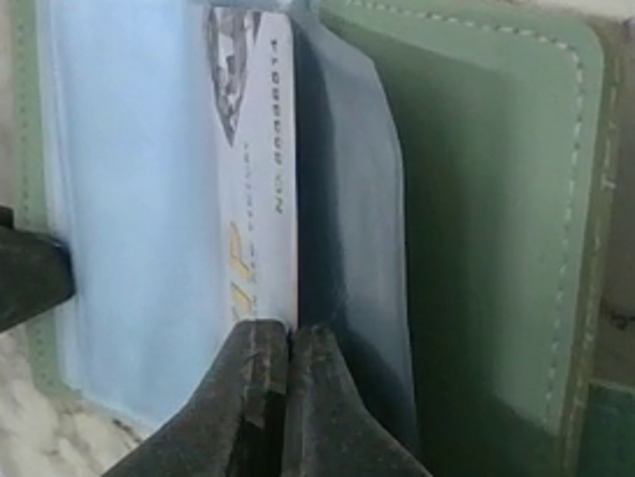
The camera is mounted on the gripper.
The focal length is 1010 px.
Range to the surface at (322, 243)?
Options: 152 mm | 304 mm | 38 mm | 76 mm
152 mm
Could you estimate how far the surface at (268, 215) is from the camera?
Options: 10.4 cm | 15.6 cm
15.6 cm
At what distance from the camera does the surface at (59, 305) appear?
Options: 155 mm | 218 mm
218 mm
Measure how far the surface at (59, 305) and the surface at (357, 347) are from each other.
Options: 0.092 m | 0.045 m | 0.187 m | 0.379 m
0.092 m
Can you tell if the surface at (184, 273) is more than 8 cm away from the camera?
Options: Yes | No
Yes
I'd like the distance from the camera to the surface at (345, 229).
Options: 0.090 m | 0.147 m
0.147 m
